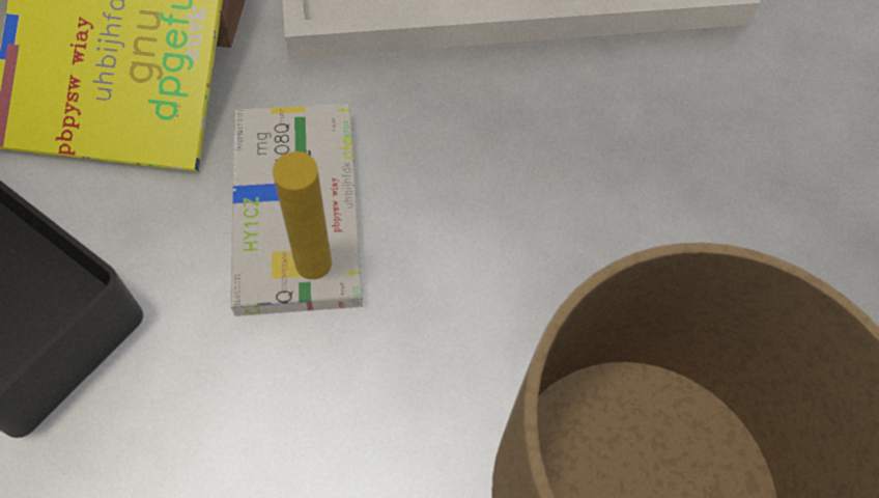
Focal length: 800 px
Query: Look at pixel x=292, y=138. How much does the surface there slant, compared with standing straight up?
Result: About 90 deg
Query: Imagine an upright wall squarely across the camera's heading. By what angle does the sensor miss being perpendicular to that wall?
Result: About 28 deg
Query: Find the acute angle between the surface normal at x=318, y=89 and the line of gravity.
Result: About 0 deg
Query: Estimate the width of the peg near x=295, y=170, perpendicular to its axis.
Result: About 0.5 in
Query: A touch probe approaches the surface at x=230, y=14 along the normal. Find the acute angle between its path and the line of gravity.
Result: About 90 deg
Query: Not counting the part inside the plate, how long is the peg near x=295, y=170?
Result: About 2.1 in
